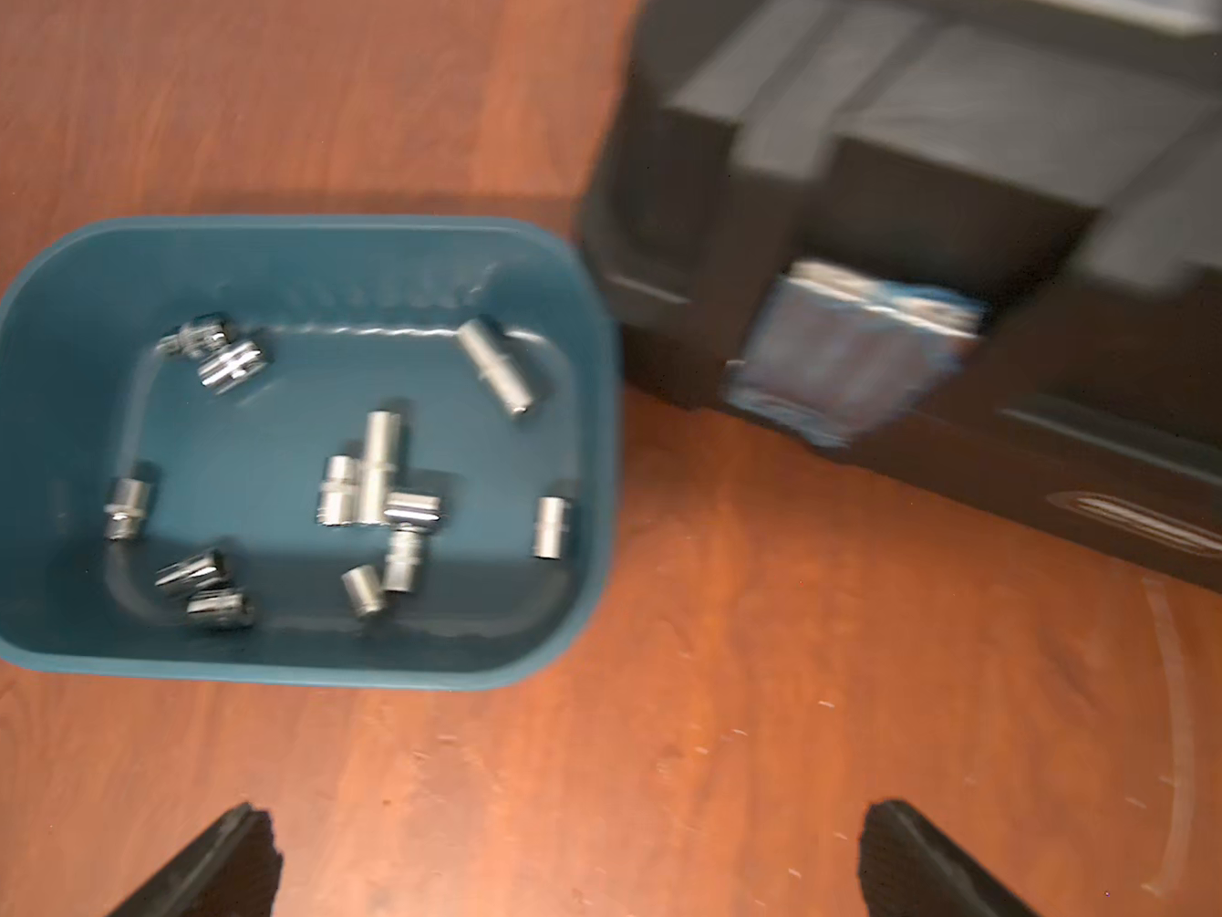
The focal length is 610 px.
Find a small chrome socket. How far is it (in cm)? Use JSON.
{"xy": [340, 470], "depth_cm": 27.4}
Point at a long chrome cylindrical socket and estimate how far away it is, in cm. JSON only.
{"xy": [499, 371], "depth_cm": 28.2}
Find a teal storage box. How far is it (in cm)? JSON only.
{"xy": [353, 295], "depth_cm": 28.4}
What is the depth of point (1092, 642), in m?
0.26
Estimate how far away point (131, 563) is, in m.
0.28
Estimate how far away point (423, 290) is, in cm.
27.8
